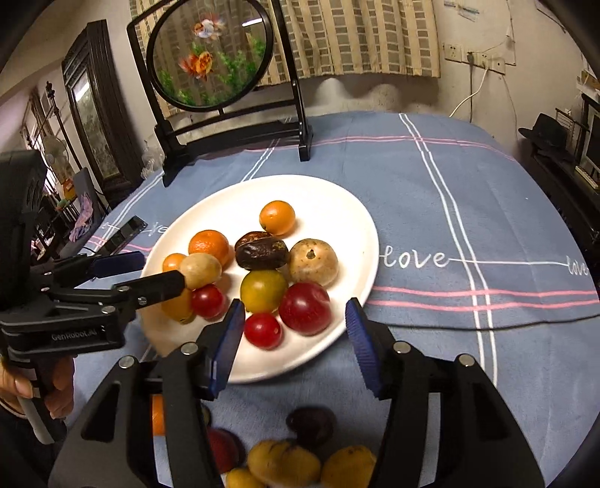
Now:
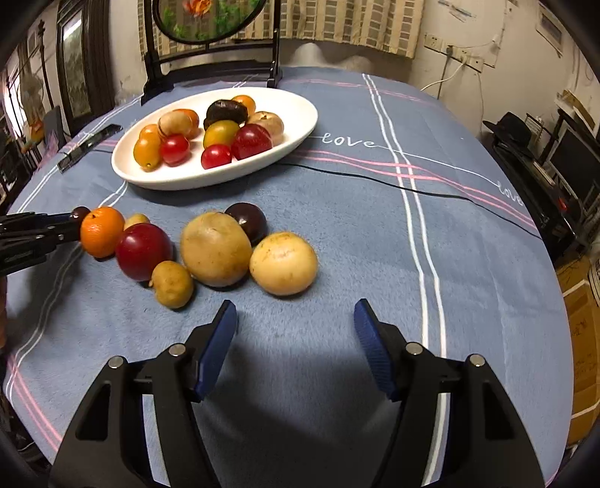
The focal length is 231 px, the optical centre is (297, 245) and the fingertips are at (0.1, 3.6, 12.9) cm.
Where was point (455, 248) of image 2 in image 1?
[524, 396]
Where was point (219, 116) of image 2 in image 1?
[254, 263]
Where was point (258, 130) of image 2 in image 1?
[312, 294]
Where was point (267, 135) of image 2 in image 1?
[324, 298]
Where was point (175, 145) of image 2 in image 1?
[207, 298]
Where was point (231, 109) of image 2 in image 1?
[268, 255]
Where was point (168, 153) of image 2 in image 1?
[201, 309]
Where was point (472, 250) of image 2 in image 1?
[538, 388]
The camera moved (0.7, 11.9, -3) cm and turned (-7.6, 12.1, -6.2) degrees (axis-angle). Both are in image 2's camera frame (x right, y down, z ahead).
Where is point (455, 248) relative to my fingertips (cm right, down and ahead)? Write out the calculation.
Same point in image 1: (524, 396)
Lens distortion: too large to triangulate
Depth ≈ 16.1 cm
Right of the camera ≈ 13.3 cm
Down from the camera ≈ 0.3 cm
From the fingertips = (right, down, depth) − fingertips = (13.3, 0.3, 16.1) − (0.1, 3.6, 12.9) = (13.2, -3.3, 3.2) cm
If I closed now, would that point be between the fingertips? no
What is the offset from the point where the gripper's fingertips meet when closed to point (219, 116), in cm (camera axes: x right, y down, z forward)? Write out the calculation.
Same point in image 1: (254, 263)
Lens distortion: too large to triangulate
Depth ≈ 20.1 cm
Right of the camera ≈ -8.0 cm
Down from the camera ≈ -13.2 cm
From the fingertips = (right, down, depth) − fingertips = (-8.0, -13.2, 20.1) − (0.1, 3.6, 12.9) = (-8.1, -16.8, 7.2) cm
If I closed now, would that point be between the fingertips? no
